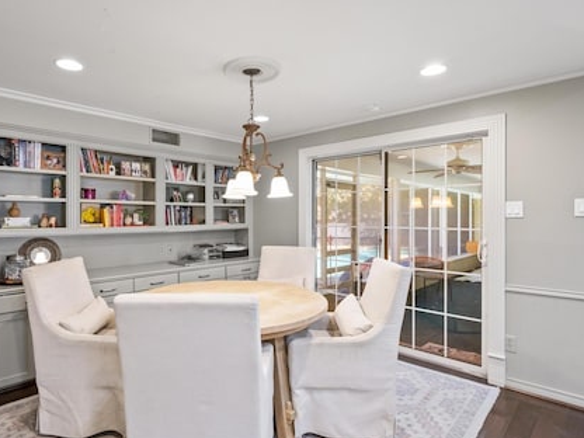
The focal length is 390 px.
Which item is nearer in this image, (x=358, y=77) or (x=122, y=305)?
(x=122, y=305)

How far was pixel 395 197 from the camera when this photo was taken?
386cm

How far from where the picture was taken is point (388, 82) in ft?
9.55

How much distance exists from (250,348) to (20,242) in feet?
8.99

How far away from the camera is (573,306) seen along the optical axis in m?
2.91

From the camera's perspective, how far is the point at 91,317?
2341mm

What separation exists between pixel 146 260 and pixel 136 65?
228 cm

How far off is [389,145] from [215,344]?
286 centimetres

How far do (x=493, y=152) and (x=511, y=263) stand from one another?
33.8 inches

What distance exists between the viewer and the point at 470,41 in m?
2.29

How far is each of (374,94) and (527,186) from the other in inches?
51.8

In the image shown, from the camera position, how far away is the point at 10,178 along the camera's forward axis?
3.07 metres

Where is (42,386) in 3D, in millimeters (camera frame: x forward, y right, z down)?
(2110, -1454, 977)

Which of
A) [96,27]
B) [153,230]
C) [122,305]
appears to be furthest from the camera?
[153,230]

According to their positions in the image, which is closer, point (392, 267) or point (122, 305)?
point (122, 305)

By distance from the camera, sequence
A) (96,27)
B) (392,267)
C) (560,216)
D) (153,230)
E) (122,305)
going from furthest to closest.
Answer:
(153,230) → (560,216) → (392,267) → (96,27) → (122,305)

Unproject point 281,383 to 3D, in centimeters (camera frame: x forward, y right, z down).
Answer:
(221, -7, 94)

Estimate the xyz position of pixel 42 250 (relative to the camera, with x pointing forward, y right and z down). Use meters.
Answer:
(3.07, -2.12, 0.27)

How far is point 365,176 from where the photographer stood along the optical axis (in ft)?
13.3

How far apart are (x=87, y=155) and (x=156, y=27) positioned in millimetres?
1908

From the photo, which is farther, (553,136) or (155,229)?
(155,229)

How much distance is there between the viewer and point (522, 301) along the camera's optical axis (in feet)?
10.2

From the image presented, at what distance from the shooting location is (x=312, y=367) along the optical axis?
222cm
